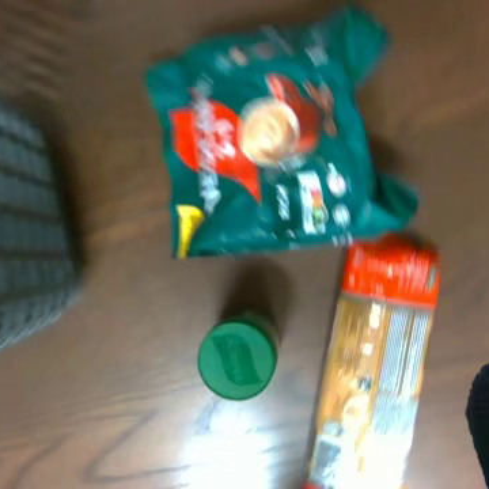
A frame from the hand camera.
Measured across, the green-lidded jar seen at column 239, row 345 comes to 7 centimeters.
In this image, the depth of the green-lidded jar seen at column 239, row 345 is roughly 37 centimeters.
